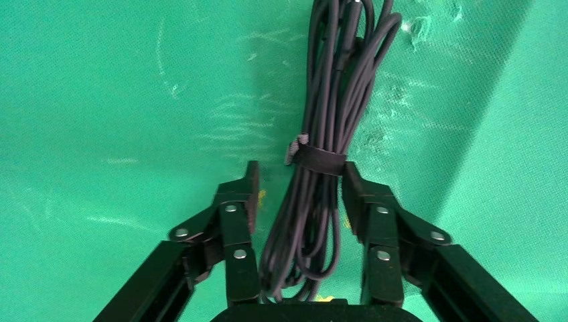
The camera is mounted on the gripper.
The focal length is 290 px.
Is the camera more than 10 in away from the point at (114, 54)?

No.

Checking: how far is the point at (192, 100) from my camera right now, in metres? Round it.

It's about 0.17 m away.

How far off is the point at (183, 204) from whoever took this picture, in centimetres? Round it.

Somewhere near 19 cm.

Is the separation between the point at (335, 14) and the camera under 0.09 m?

No.

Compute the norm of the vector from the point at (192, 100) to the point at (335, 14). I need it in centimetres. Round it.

The distance is about 9 cm.

